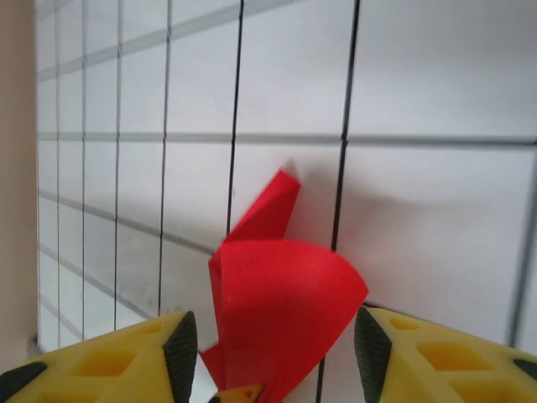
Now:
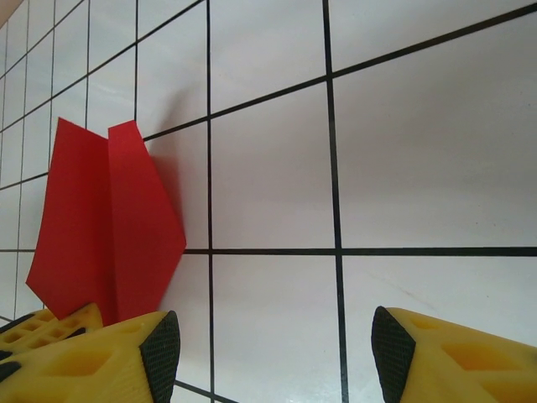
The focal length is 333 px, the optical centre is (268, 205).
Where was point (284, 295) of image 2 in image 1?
hidden
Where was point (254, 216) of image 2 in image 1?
[396, 275]
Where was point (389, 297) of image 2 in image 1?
out of view
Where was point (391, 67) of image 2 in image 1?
out of view
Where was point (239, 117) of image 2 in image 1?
[391, 155]
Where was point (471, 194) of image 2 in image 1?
out of view
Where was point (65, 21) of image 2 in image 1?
out of view
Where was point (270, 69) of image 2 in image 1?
[449, 106]
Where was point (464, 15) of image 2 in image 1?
out of view
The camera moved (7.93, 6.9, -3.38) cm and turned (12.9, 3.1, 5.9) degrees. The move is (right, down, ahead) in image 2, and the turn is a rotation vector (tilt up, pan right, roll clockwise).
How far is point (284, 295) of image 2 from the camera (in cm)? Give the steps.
In image 1: hidden, so can't triangulate
Estimated depth ≈ 20.0 cm
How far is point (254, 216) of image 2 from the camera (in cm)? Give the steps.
In image 1: (396, 275)
Lens distortion: small
Without the rotation = (396, 275) rotated by (-12.9, -3.1, -5.9) degrees = (395, 342)
Shift in x = 395 − 254 = 141 px
Pixels from centre = 395 − 268 = 127 px
Depth = (focal length × move right − pixels from centre × move ahead) ÷ shift = (333 × 7.93 − 127 × (-3.38)) ÷ 141 = (2640.69 − (-429.26)) ÷ 141 = 3069.95 ÷ 141 = 21.8 cm
